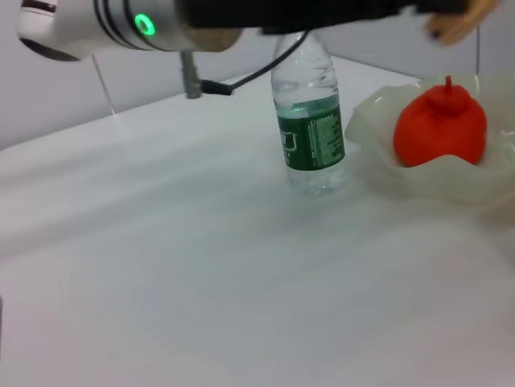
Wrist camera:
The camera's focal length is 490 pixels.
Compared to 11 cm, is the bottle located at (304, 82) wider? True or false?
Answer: False
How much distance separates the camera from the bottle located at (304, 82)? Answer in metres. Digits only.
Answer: 0.417
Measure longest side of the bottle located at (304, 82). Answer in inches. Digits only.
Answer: 5.4
